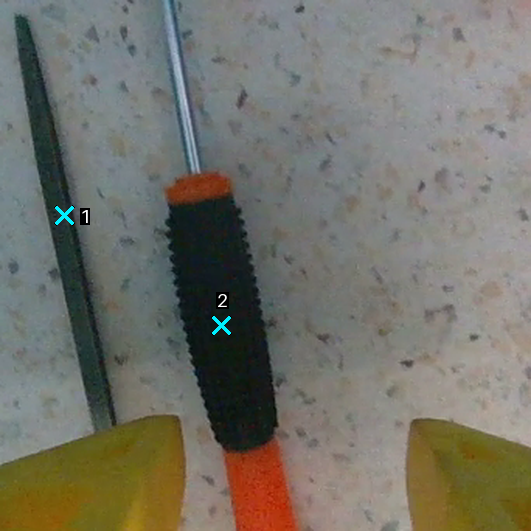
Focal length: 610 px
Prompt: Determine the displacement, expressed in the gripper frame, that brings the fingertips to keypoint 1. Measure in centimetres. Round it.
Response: 4 centimetres left / 3 centimetres up / 3 centimetres forward.

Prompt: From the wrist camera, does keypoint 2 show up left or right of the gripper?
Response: Left.

